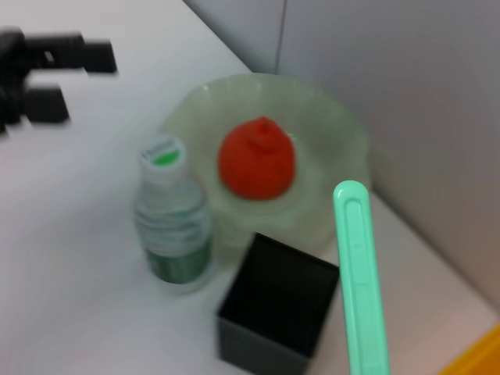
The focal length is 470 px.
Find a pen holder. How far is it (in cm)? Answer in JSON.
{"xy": [277, 308], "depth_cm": 33.1}
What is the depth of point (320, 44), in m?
0.50
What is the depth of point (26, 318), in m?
0.42
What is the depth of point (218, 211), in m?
0.48
